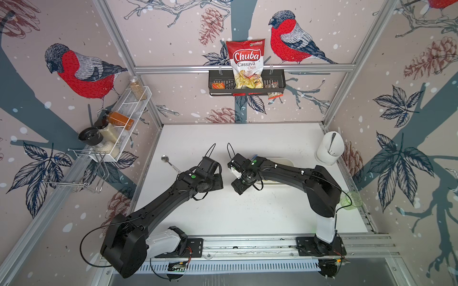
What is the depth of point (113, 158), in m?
0.649
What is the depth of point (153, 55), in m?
0.904
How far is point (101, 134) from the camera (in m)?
0.606
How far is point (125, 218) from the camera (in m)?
0.424
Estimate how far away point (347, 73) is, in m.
0.982
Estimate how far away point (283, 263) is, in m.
0.715
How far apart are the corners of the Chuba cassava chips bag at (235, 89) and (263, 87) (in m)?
0.145
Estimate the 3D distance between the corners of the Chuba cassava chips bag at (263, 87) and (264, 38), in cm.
21.7
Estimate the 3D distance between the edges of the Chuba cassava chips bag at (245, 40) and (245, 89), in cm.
22.0
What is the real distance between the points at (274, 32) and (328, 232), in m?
0.885
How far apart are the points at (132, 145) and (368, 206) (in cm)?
129.4
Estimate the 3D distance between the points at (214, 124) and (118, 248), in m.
0.926
